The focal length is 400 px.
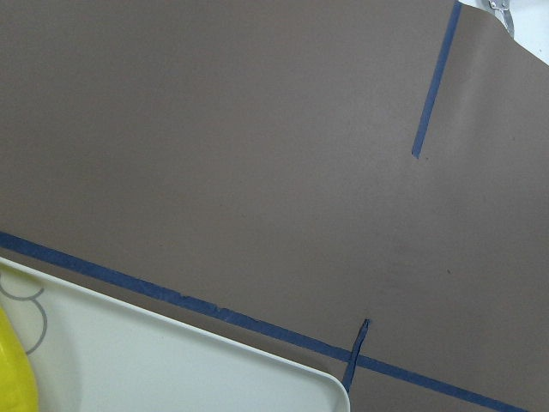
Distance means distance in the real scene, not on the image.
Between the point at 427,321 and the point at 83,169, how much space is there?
1.113 feet

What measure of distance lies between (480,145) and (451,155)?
0.044 metres

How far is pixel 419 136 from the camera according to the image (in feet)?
1.340

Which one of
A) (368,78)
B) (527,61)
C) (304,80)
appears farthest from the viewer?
(527,61)

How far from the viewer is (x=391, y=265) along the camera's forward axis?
384mm

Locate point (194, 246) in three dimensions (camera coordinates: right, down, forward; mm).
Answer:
(-65, 31, 322)

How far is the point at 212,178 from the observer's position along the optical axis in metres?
0.332

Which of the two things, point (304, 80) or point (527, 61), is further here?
point (527, 61)

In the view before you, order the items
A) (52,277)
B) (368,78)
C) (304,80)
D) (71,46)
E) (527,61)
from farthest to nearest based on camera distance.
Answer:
(527,61), (368,78), (304,80), (71,46), (52,277)

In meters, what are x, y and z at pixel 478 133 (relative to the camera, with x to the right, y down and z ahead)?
(0.222, -0.082, 0.436)

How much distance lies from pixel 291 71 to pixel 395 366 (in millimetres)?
292

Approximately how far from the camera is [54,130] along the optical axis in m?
0.295

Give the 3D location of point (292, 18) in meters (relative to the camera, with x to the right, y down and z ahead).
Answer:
(0.017, -0.176, 0.370)

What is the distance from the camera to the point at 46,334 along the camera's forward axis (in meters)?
0.281

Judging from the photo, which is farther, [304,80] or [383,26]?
[383,26]

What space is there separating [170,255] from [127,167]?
76 mm

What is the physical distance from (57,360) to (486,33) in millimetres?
530

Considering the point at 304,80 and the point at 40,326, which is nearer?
the point at 40,326

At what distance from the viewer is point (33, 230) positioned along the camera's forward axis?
0.284m

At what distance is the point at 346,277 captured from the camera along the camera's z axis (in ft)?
1.202

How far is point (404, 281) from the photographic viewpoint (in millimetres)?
388

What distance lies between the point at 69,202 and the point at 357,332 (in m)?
0.266

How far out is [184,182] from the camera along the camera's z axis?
0.324 metres
